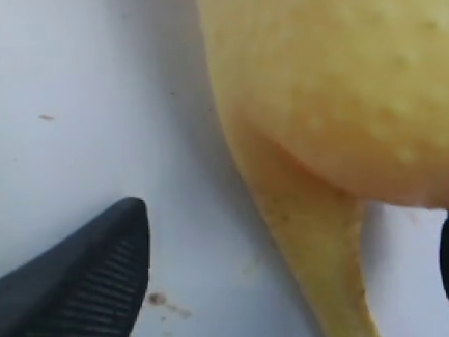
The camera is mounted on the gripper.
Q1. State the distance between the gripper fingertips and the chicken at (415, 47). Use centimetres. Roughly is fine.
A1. roughly 7 cm

